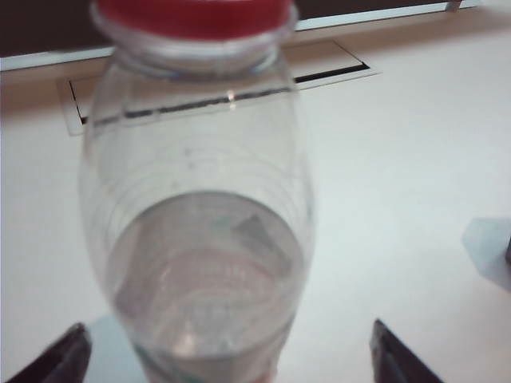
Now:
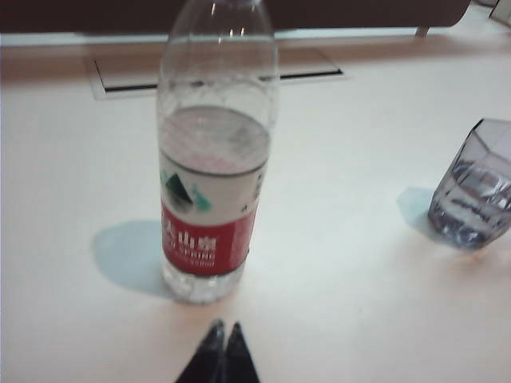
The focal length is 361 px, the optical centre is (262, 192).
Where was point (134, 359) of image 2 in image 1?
out of view
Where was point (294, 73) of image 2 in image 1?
[311, 74]
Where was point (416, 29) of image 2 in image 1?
[446, 4]
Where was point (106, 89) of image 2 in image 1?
[83, 120]
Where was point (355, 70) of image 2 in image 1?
[383, 61]
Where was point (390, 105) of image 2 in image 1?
[431, 103]
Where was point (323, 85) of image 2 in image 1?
[347, 85]
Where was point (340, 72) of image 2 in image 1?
[365, 65]
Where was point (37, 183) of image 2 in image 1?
out of view
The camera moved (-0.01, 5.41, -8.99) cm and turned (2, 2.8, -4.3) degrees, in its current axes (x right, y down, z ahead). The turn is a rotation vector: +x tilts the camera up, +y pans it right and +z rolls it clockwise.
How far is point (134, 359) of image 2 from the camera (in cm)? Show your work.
In image 1: out of view, so can't triangulate
Depth: about 24.1 cm
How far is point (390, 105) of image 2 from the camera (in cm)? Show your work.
In image 1: (431, 103)
Lens distortion: small
Corrected for the turn = (431, 103) rotated by (-2, -2.8, 4.3) degrees = (414, 130)
Disparity in y = 130 - 105 = 25 px
Pixels from centre = 130 - 192 = -62 px
Depth = (focal length * move down - pixels from centre * move ahead) / disparity = (361 * 5.41 - (-62) * (-8.99)) / 25 = (1953.01 - 557.38) / 25 = 1395.63 / 25 = 55.8 cm
